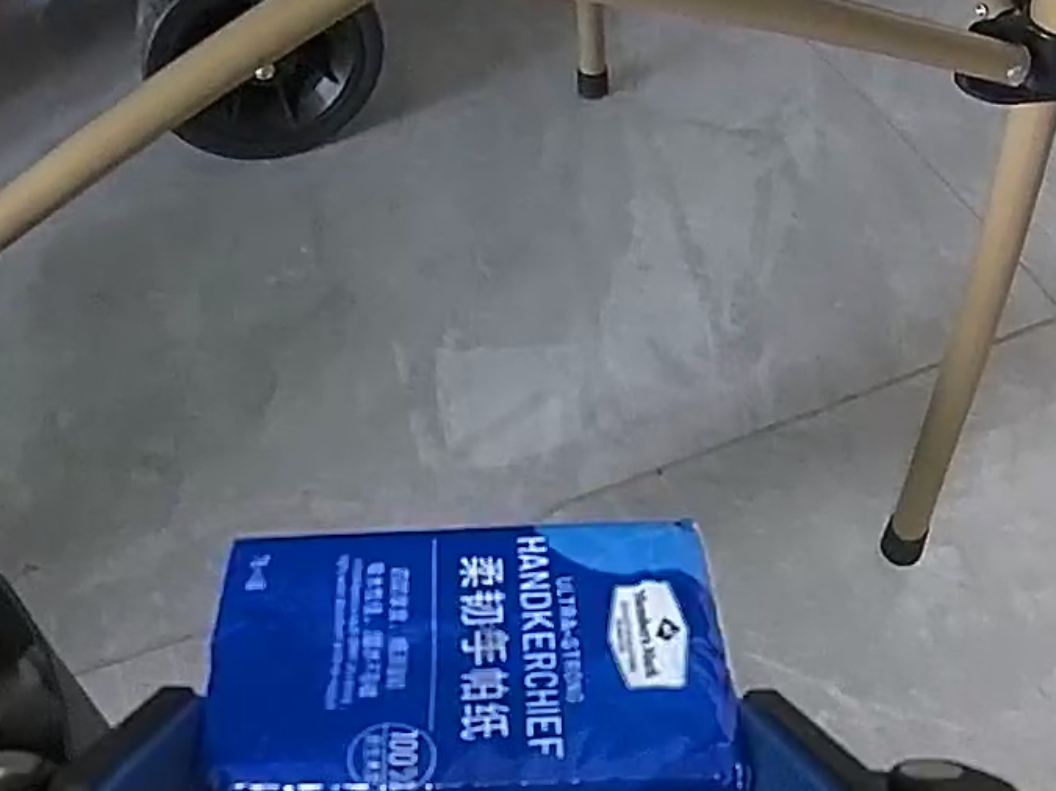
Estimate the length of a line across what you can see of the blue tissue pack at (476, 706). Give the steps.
Real size ≈ 6.3 cm
Edge pixels: (204, 719), (733, 694)
Size in the image = √((733 - 204)² + (719 - 694)²) = 530 px
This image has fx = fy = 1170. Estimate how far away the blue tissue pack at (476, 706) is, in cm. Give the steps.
Depth = focal length × real size / size in the image = 1170 × 6.3 / 530 = 13.9 cm
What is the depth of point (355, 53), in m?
0.760
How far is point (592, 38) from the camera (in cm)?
78.7
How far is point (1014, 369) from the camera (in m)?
0.649
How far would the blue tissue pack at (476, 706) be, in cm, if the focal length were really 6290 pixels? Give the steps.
Depth = focal length × real size / size in the image = 6290 × 6.3 / 530 = 74.8 cm
